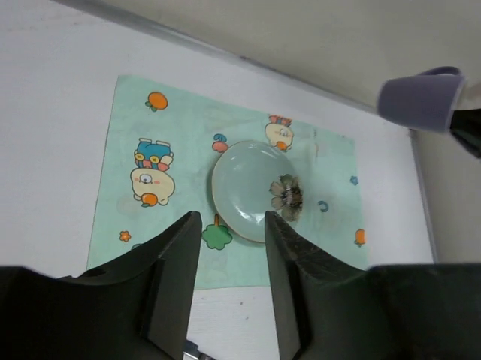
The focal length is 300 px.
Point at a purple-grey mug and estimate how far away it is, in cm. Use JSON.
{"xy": [419, 101], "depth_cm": 42.0}
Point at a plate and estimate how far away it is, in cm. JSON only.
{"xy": [254, 178], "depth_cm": 58.0}
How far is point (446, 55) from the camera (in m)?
0.675
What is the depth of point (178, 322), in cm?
9.9
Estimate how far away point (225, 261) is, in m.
0.508
